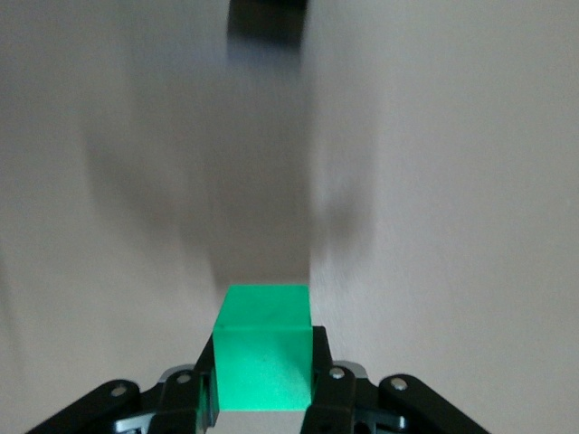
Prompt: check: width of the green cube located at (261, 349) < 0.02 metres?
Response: no

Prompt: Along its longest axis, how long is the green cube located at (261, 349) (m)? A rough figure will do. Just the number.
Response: 0.05

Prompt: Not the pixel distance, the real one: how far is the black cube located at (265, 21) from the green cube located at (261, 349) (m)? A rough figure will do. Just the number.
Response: 0.14

